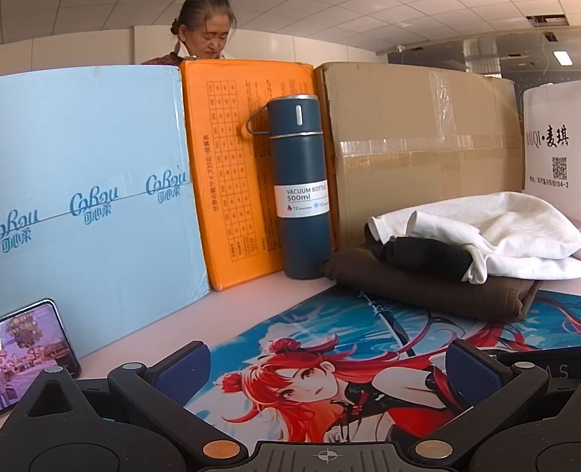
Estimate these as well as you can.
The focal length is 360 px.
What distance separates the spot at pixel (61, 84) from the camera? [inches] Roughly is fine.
The depth is 11 inches.

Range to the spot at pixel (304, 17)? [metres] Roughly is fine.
Somewhere near 4.11 metres.

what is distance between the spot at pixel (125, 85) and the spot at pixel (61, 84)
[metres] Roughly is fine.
0.07 metres or so.

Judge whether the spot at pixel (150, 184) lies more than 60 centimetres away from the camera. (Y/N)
N.

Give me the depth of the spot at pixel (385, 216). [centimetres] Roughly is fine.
The depth is 45 centimetres.

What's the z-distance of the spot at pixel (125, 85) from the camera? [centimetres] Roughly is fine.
Maybe 33 centimetres.

